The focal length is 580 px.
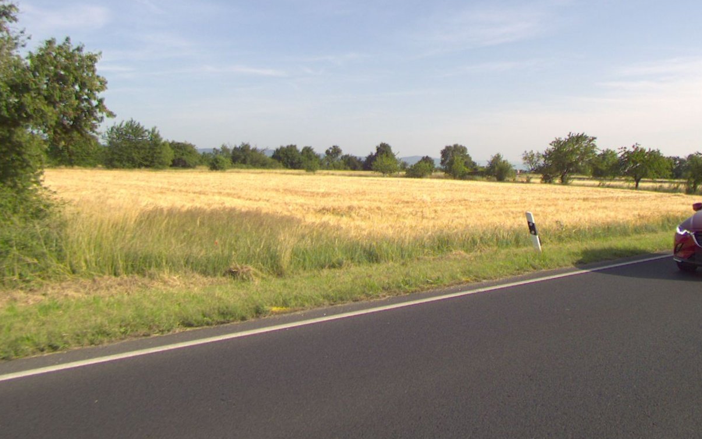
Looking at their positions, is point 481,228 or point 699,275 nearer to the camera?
point 699,275

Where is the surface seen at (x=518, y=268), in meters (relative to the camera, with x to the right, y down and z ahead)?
(2.84, 0.79, 9.92)

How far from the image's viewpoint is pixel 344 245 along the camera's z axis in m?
12.4

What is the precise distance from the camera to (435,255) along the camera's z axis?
13276 mm

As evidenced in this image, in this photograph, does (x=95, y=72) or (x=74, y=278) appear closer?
(x=74, y=278)

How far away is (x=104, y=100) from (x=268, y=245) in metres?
8.96

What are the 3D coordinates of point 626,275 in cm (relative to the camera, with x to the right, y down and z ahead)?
(448, 87, 957)

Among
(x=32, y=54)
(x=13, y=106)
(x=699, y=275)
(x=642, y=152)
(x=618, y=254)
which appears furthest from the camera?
(x=642, y=152)

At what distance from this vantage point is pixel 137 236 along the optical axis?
10463 mm

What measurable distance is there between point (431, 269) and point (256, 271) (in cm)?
311

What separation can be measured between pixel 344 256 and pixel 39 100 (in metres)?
11.1

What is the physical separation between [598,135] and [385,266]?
7123 cm

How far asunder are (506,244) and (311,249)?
6209mm

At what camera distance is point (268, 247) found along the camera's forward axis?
11.3 meters

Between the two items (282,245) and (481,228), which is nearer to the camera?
(282,245)

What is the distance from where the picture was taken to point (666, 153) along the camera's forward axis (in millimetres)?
64167

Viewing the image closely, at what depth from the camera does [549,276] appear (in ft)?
30.8

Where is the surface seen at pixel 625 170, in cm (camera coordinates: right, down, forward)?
(3138, -537, 6634)

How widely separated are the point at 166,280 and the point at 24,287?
2.03 meters

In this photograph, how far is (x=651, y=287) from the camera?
333 inches

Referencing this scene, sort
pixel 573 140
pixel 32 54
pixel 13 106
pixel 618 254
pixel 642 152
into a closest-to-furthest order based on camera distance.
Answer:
pixel 618 254 → pixel 13 106 → pixel 32 54 → pixel 642 152 → pixel 573 140

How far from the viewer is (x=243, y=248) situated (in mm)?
11361

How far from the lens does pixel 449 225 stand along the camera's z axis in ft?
56.6
